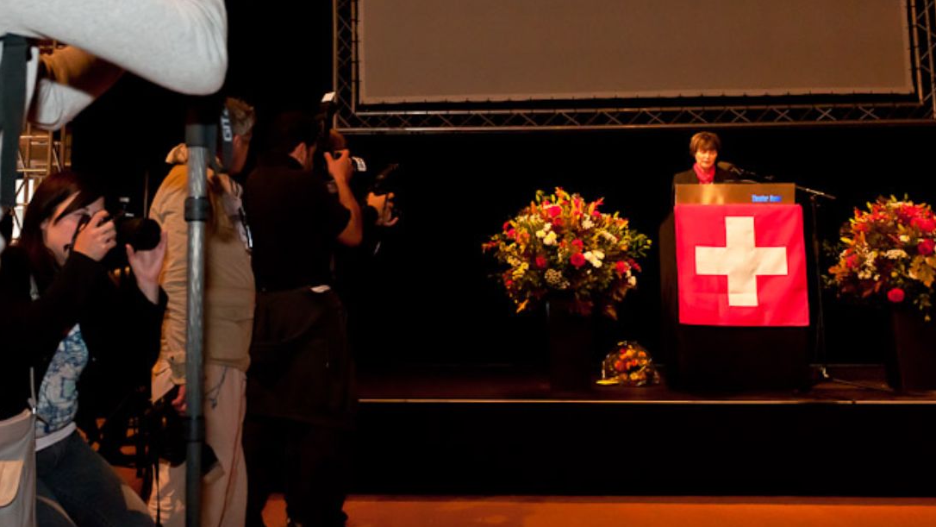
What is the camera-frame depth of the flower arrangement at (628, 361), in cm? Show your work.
Opposite edges: (597, 380), (660, 380)
True span parallel to the image plane ≈ 37.2 cm
Span in pixels = 660 − 597 = 63 px
Focal length ≈ 1040 px
Distance from the camera = focal length × true span / span in pixels = 1040 × 37.2 / 63 = 614.1 cm
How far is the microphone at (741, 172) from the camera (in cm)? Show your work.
Opposite edges: (715, 175), (773, 175)
True span parallel to the image plane ≈ 33.3 cm
Span in pixels = 773 − 715 = 58 px
Distance from the camera = focal length × true span / span in pixels = 1040 × 33.3 / 58 = 597.1 cm
